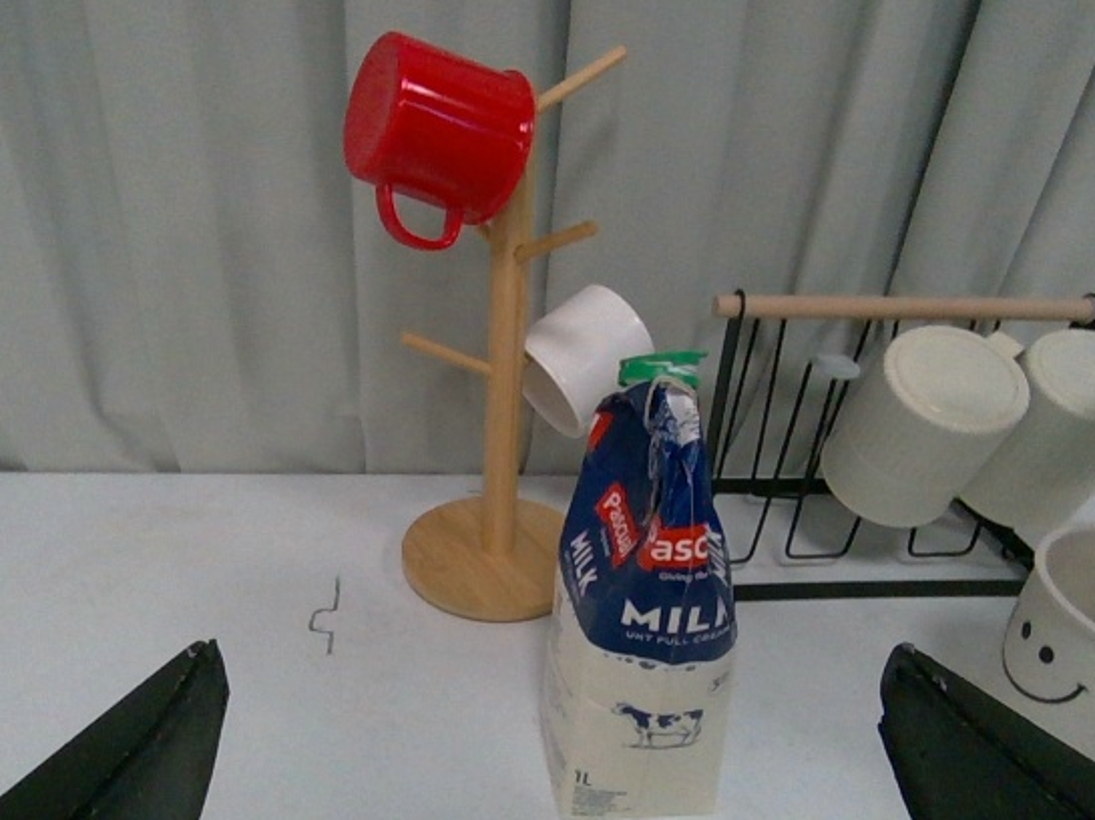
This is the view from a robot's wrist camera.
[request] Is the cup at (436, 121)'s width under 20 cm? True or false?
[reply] true
